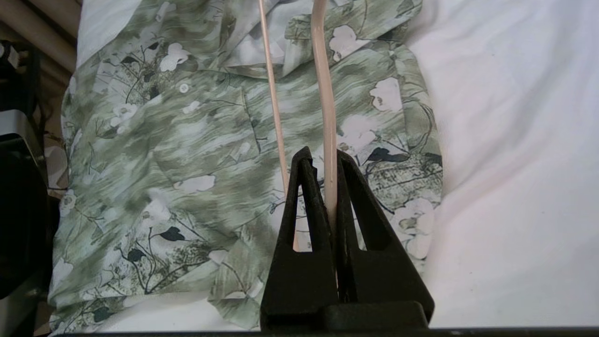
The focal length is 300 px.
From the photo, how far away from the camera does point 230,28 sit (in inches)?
15.40

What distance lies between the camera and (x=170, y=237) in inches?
11.11

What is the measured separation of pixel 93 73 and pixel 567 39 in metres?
0.598

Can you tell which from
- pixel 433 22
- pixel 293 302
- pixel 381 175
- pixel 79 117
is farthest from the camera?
pixel 79 117

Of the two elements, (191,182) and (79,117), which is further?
(79,117)

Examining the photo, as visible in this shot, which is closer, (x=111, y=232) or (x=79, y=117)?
(x=111, y=232)

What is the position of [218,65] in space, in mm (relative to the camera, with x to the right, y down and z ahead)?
(-104, -134, 387)

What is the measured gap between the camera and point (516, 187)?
223 millimetres

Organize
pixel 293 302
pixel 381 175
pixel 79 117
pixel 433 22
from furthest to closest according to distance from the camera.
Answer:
pixel 79 117 → pixel 433 22 → pixel 381 175 → pixel 293 302

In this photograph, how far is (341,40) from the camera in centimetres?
31.4

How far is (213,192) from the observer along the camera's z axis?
0.295 m

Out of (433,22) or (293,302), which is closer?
(293,302)

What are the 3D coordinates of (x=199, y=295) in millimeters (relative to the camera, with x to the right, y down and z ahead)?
(-91, 113, 271)

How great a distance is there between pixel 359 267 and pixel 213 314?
22.7cm

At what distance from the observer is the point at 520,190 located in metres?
0.221

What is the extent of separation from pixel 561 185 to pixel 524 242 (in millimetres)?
51

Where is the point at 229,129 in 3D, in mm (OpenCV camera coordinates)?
(-77, -44, 330)

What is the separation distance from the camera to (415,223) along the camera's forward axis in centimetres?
22.1

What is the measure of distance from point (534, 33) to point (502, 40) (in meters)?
0.025

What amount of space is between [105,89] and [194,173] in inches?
9.89

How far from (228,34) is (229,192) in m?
0.222

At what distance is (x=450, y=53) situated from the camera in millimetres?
294

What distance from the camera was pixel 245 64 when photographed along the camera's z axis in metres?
0.373
